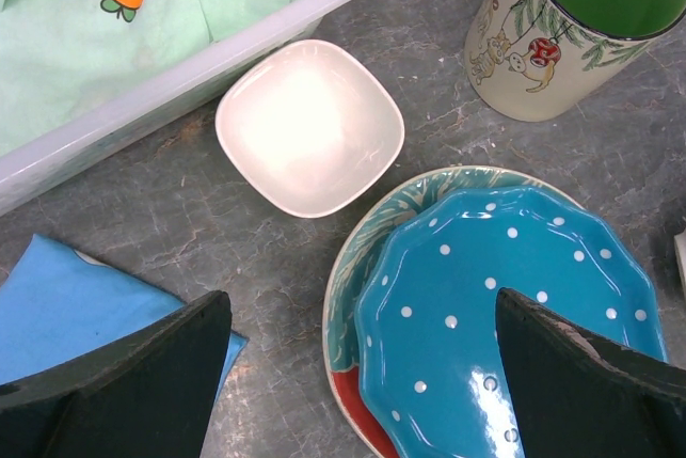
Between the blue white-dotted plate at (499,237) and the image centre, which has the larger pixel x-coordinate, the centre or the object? The object
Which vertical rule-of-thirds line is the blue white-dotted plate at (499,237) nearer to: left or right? Right
